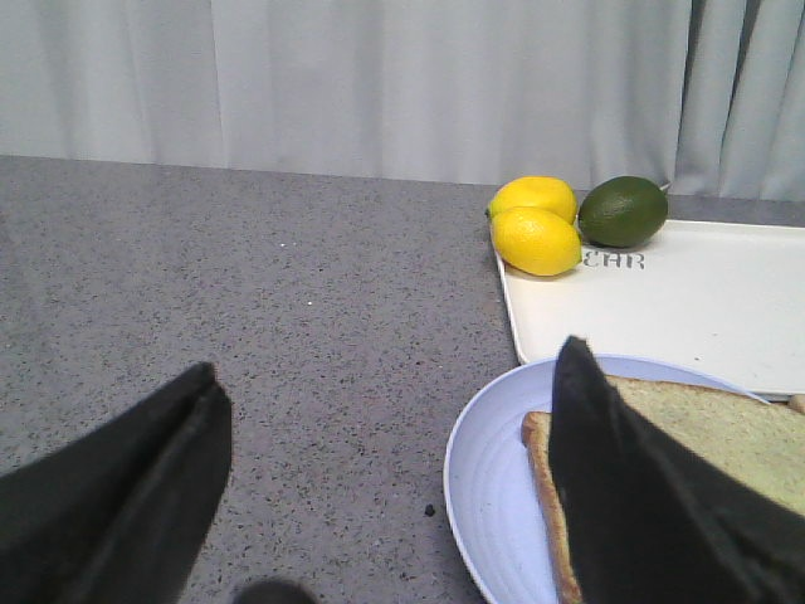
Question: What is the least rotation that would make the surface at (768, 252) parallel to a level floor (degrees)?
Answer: 1°

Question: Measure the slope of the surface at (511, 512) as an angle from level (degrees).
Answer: 3°

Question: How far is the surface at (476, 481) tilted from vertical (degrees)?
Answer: 54°

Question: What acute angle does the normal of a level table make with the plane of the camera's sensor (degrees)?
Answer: 34°

